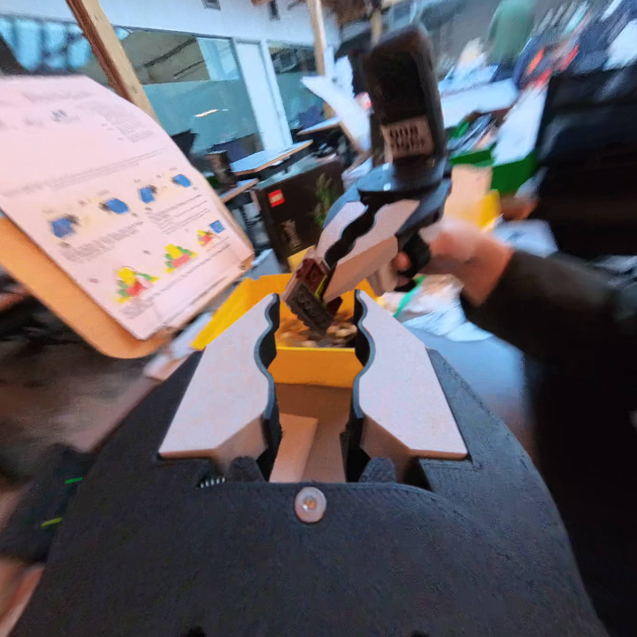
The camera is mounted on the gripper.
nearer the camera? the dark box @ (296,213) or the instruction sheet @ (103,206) the instruction sheet
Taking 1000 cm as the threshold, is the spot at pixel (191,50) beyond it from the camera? no
